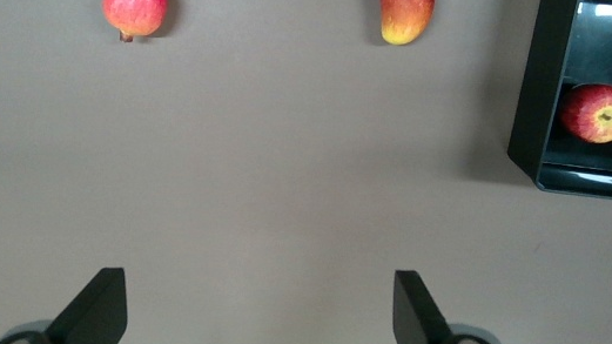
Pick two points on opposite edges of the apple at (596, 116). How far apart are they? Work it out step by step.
True size ≈ 7.1 cm
Endpoints: (596, 85), (596, 143)
Apparent size = 143 - 85 = 58 px
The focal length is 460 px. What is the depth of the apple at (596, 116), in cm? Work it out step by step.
Distance = focal length · true size / apparent size = 460 · 7.1 / 58 = 56.3 cm
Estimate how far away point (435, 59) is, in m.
0.595
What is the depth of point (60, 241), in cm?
67.4
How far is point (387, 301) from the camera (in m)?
0.667
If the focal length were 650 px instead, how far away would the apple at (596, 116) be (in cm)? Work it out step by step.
Distance = focal length · true size / apparent size = 650 · 7.1 / 58 = 79.6 cm
